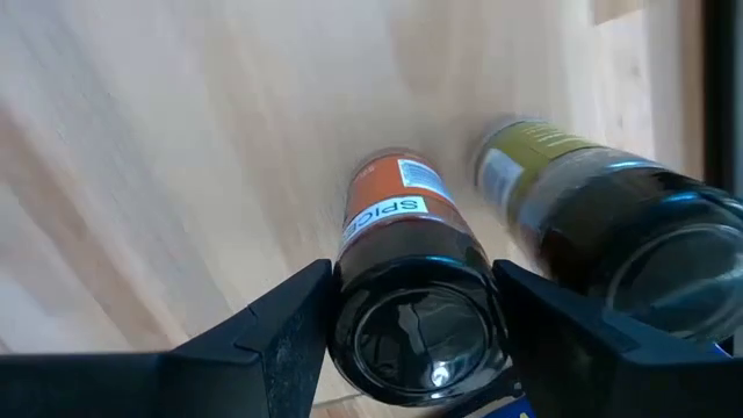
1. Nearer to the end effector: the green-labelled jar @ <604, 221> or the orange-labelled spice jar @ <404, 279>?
the orange-labelled spice jar
